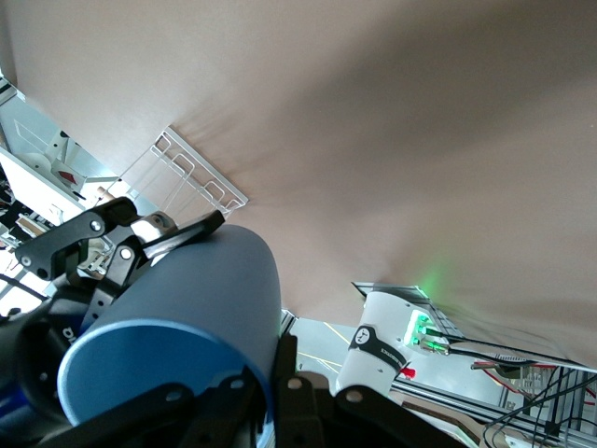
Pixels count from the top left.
**Question:** For this image, determine the depth of the point at (404, 252).
A) 225.8 cm B) 122.0 cm C) 35.6 cm D) 65.9 cm
**Answer:** D) 65.9 cm

**Question:** Distance of the point at (508, 264) from the lens?
A) 54.0 cm B) 27.8 cm
**Answer:** A) 54.0 cm

**Question:** Please tell me the depth of the point at (198, 139) as seen from the camera.
A) 151.8 cm B) 70.2 cm
**Answer:** B) 70.2 cm

**Question:** What is the true 3D distance from the point at (508, 264) to the point at (404, 252)?
A) 17.3 cm B) 28.5 cm
**Answer:** A) 17.3 cm

